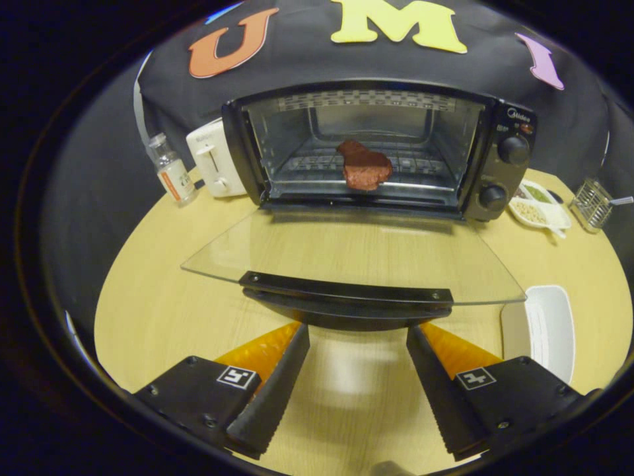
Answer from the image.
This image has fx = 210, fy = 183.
Which of the two, the spot at column 380, row 121 or the spot at column 358, row 360, is further from the camera?
Options: the spot at column 380, row 121 | the spot at column 358, row 360
the spot at column 380, row 121
Give me the depth of the spot at column 406, row 264.
Options: 10.3 cm | 21.5 cm | 14.9 cm
21.5 cm
Checking: how far is the spot at column 516, row 156 from my camera right now?
Options: 12.2 cm | 22.5 cm | 41.6 cm
12.2 cm
In terms of distance to the camera, which is greater: the spot at column 259, row 295 or the spot at column 265, row 138?
Options: the spot at column 265, row 138 | the spot at column 259, row 295
the spot at column 265, row 138
Tell me the distance from the camera to the spot at column 477, row 162.
Options: 56.8 cm | 16.2 cm | 30.3 cm
16.2 cm
